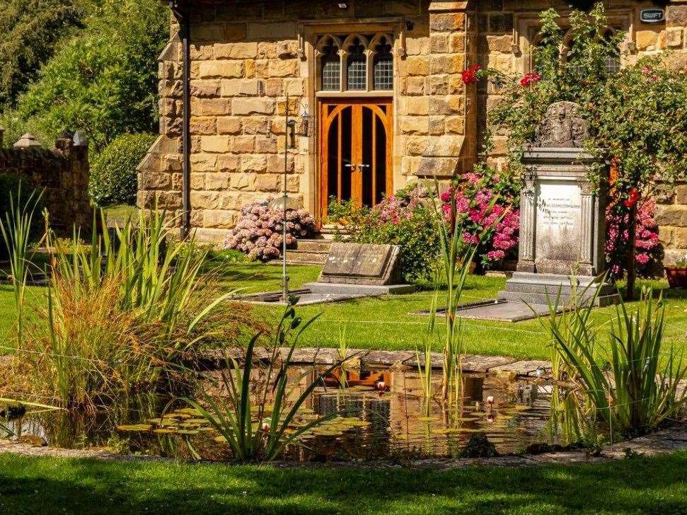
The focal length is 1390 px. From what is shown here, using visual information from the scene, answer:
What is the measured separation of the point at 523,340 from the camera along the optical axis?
1200cm

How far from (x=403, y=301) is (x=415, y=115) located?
6069 millimetres

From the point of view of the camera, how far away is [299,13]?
21.6 meters

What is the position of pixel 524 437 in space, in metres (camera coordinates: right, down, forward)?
(1.08, 1.07, 8.26)

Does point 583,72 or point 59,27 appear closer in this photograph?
point 583,72

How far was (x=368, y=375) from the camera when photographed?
10.4 metres

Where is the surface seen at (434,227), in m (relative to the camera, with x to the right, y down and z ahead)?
(1.17, -0.38, 17.74)

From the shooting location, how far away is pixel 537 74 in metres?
17.1

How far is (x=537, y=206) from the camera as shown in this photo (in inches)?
611

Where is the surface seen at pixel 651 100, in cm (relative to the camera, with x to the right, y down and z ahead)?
(331, -169, 1493)

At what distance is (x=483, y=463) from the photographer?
284 inches

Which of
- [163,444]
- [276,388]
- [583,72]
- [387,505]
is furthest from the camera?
[583,72]

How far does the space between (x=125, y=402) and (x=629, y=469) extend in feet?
11.2

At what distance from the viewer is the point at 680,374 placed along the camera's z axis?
849cm

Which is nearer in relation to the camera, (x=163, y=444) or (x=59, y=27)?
(x=163, y=444)

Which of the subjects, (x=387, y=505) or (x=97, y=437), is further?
(x=97, y=437)

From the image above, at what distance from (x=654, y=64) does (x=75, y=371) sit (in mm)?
8909

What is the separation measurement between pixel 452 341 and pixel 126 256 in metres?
2.35

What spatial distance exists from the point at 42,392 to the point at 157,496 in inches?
104

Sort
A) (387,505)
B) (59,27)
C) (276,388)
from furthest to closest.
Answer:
1. (59,27)
2. (276,388)
3. (387,505)

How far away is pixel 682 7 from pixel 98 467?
13552mm

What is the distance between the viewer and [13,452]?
291 inches

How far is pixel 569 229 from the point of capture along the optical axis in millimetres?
15360
